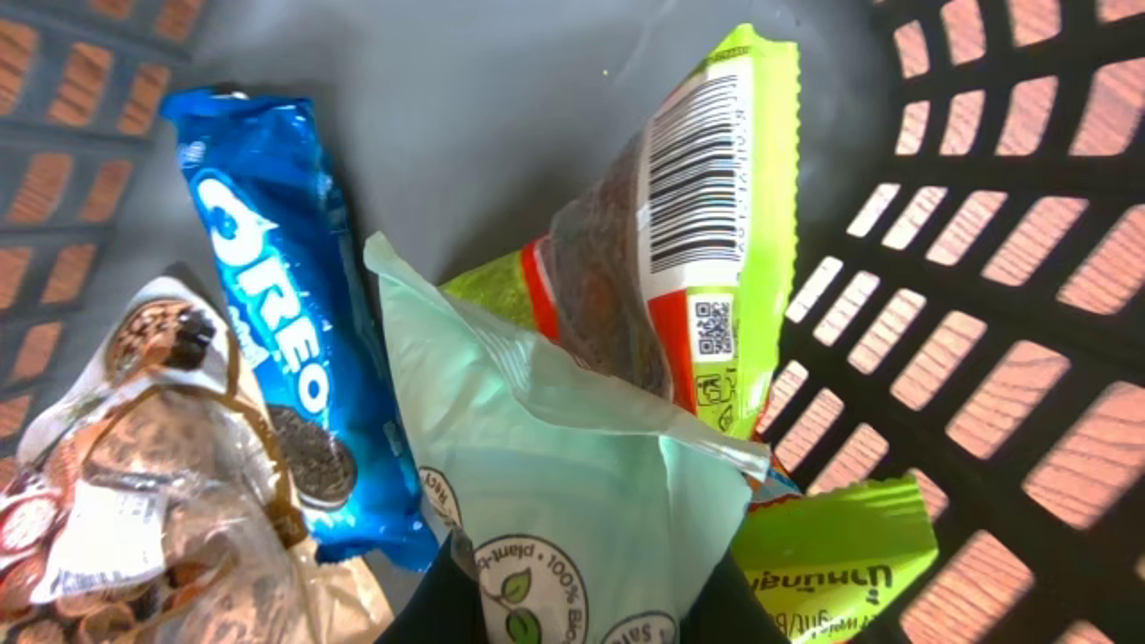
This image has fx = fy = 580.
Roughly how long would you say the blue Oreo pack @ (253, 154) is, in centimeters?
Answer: 17.7 cm.
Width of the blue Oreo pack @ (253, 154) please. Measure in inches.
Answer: 1.9 in.
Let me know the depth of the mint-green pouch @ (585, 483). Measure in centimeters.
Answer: 6.5 cm.
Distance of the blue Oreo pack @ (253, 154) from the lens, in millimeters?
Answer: 200 mm.
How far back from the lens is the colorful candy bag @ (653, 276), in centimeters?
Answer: 9.2 cm.
